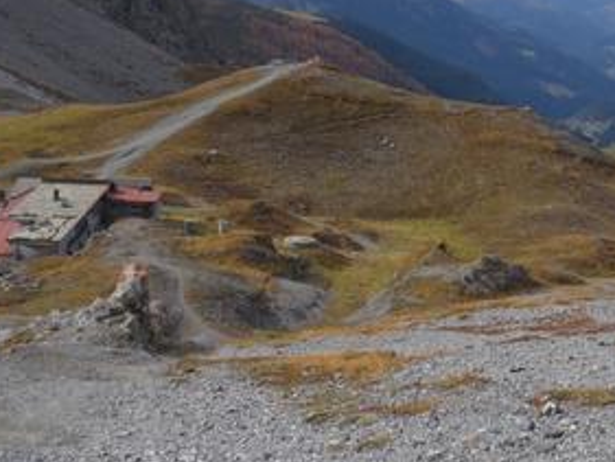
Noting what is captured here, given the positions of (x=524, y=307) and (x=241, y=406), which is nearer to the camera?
(x=241, y=406)

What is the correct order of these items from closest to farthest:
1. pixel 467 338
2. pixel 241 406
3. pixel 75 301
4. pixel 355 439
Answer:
pixel 355 439 → pixel 241 406 → pixel 467 338 → pixel 75 301

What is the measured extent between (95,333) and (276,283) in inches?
807

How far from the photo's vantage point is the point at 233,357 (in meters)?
56.0

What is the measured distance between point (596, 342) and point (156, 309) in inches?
929

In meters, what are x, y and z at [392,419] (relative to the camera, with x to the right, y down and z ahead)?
(2.78, 6.11, 39.59)

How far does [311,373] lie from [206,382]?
14.2 feet

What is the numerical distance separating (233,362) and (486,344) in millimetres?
11339

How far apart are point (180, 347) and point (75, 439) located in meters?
18.3

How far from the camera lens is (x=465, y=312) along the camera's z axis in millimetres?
63970

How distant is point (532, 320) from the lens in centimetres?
5843

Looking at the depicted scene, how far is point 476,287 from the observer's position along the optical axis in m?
76.9

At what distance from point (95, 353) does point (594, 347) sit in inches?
868

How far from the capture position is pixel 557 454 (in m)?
32.5

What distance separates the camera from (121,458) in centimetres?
3796

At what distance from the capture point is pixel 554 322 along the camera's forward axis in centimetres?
5614

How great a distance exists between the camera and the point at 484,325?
5875 cm

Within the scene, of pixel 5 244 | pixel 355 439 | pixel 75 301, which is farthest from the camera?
pixel 5 244

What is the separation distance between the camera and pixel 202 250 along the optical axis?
77.6 metres

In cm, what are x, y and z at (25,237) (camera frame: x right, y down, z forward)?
(-1847, 43, 7964)

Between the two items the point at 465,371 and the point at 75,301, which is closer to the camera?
the point at 465,371

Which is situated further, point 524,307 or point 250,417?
point 524,307

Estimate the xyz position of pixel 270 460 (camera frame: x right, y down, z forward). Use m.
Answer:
(-1.10, 6.78, 36.07)
